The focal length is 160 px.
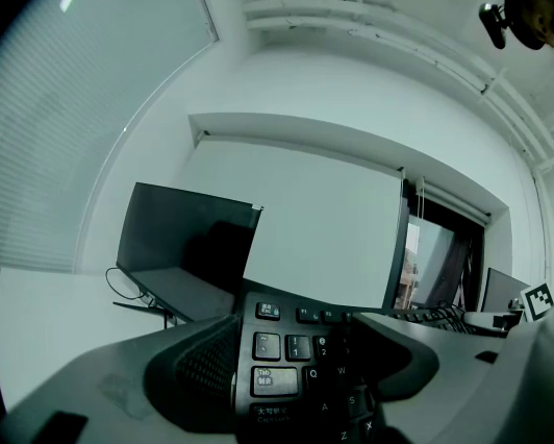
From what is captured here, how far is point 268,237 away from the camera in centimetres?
70.1

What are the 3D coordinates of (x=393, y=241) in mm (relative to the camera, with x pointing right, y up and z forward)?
(536, -80, 610)

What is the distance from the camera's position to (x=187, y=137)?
88.8 cm

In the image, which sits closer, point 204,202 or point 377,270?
point 204,202

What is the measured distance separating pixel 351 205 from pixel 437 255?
0.762 metres

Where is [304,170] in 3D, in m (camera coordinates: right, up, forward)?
(0.135, 0.262, 0.773)

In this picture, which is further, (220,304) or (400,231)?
(400,231)

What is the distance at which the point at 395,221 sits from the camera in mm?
633

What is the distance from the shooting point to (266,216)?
732 mm

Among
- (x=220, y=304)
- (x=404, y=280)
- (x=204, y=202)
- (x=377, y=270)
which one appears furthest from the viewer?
(x=404, y=280)

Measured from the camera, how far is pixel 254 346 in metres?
0.078

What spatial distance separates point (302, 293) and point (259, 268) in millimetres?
214

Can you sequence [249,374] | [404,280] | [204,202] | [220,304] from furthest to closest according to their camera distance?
[404,280] → [204,202] → [220,304] → [249,374]

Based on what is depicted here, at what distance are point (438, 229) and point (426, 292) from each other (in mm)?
433

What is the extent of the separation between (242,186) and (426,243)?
115.8cm

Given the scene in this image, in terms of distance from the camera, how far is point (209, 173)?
0.859 m

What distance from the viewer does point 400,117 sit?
0.632 m

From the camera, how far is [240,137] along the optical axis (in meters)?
0.908

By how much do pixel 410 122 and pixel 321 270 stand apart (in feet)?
3.070

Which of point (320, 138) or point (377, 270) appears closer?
point (377, 270)

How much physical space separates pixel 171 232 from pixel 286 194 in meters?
0.507

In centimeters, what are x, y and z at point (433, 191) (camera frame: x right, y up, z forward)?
(89.0, 20.5, 65.2)

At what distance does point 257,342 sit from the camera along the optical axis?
3.12 inches
